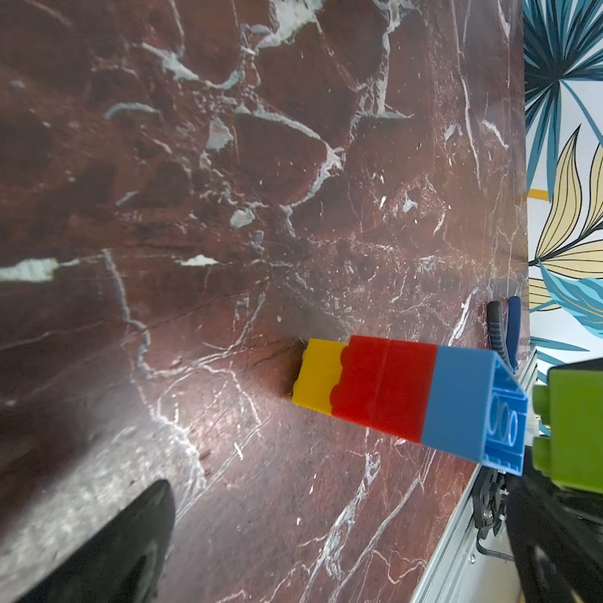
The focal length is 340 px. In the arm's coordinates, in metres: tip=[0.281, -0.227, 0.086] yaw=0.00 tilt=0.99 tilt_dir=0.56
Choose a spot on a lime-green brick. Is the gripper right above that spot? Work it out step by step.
Lime-green brick: pixel (584, 400)
Spot straight below the gripper: (205, 432)
Gap right in the image: about 0.051 m
Gap up in the image: about 0.022 m
Image right, in the arm's axes = (cos(yaw), sin(yaw)) = (cos(0.00), sin(0.00)) = (1.000, 0.000)
Image up, in the arm's axes = (-sin(yaw), cos(yaw)) = (0.000, 1.000)
Move = gap right * image right + gap up * image up = 0.051 * (1.000, 0.000) + 0.022 * (0.000, 1.000) = (0.051, 0.022) m
Goal = tip + move = (0.281, -0.227) + (0.051, 0.022) = (0.332, -0.205) m
Length of the move = sqrt(0.051^2 + 0.022^2) = 0.056 m
Lined up (within 0.02 m)? 0.056 >= 0.02, so no
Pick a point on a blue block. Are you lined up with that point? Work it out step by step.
Blue block: pixel (477, 398)
Spot straight below the gripper: (205, 432)
Gap right in the image: about 0.034 m
Gap up in the image: about 0.022 m
Image right, in the arm's axes = (cos(yaw), sin(yaw)) = (cos(0.00), sin(0.00)) = (1.000, 0.000)
Image up, in the arm's axes = (-sin(yaw), cos(yaw)) = (0.000, 1.000)
Move = gap right * image right + gap up * image up = 0.034 * (1.000, 0.000) + 0.022 * (0.000, 1.000) = (0.034, 0.022) m
Goal = tip + move = (0.281, -0.227) + (0.034, 0.022) = (0.315, -0.205) m
Length of the move = sqrt(0.034^2 + 0.022^2) = 0.040 m
Lined up (within 0.02 m)? 0.040 >= 0.02, so no
